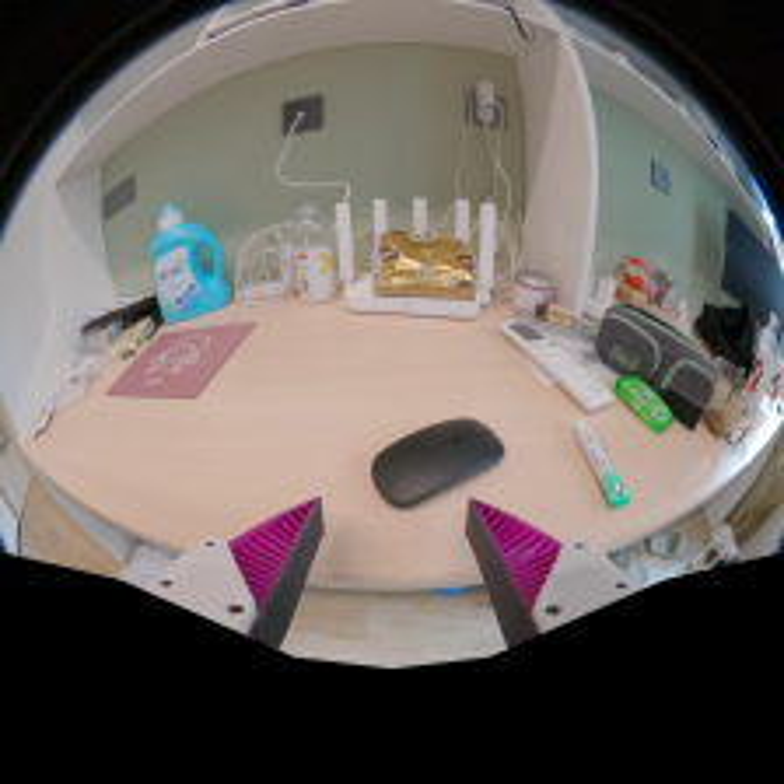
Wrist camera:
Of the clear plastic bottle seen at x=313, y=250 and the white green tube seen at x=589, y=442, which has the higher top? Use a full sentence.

Of the clear plastic bottle seen at x=313, y=250 and the white green tube seen at x=589, y=442, the clear plastic bottle is taller.

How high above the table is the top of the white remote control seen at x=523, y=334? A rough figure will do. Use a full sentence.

Measured up from the table, the highest point of the white remote control seen at x=523, y=334 is at 21 millimeters.

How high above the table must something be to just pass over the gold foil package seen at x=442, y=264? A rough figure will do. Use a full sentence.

The top of the gold foil package seen at x=442, y=264 is 118 millimeters above the table.

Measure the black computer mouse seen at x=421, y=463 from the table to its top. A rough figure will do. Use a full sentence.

As it sits, the black computer mouse seen at x=421, y=463 is 23 millimeters tall.

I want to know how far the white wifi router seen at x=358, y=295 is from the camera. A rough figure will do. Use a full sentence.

From where the picture was taken, the white wifi router seen at x=358, y=295 is about 478 millimeters away.

